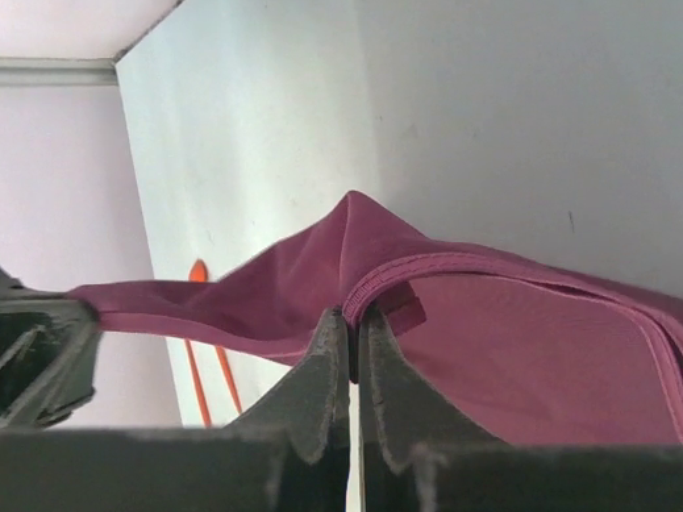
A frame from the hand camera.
Depth-wise, point (225, 225) exceeds point (473, 325) by 32.5 centimetres.
Of point (461, 324) and point (61, 69), the one farther from the camera is point (61, 69).
Seen from the camera, point (25, 82) lies at a depth of 74.6 centimetres.
Point (61, 69) lies at a distance from point (225, 225) of about 38.7 centimetres.
